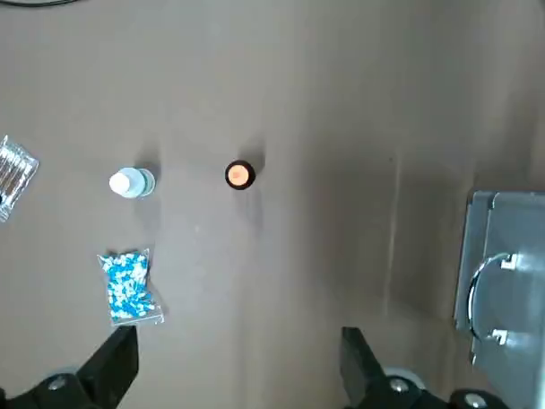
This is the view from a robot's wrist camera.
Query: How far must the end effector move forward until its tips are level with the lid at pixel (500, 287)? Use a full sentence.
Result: Measured along the approach axis, the fingertips are short of the lid at pixel (500, 287) by 27.7cm.
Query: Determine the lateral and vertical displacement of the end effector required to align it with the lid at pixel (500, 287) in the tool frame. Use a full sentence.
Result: The in-plane displacement from the gripper axis to the lid at pixel (500, 287) amounts to 30.7cm to the right and 6.9cm down.
